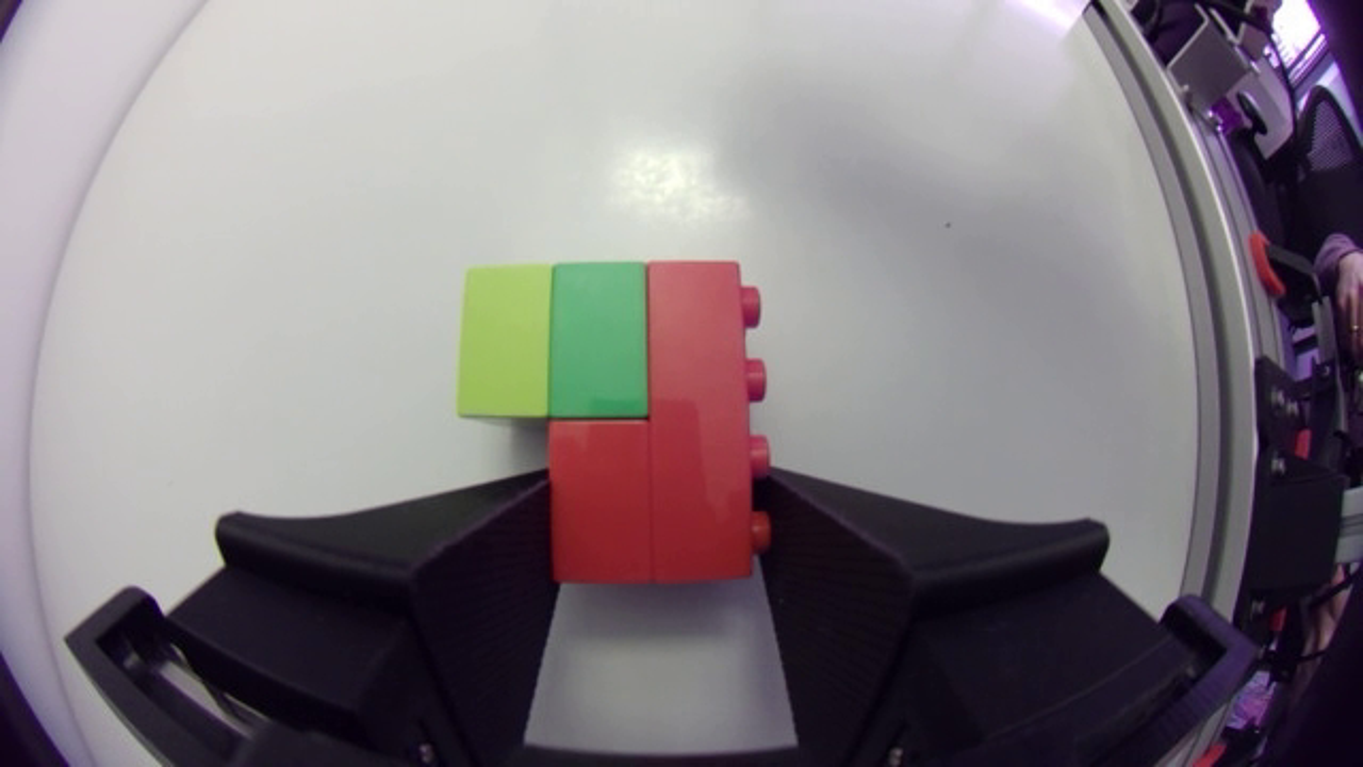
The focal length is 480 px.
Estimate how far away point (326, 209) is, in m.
0.147
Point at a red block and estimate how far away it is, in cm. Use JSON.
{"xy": [599, 448], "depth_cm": 8.1}
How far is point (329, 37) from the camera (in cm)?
17.9
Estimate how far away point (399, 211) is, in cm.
14.4
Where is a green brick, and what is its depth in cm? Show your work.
Location: (599, 339)
Edge pixels: (598, 265), (598, 416)
Span in pixels = 416 − 265 = 151 px
Actual span ≈ 2.7 cm
Depth = focal length × actual span ÷ span in pixels = 480 × 2.7 ÷ 151 = 8.6 cm
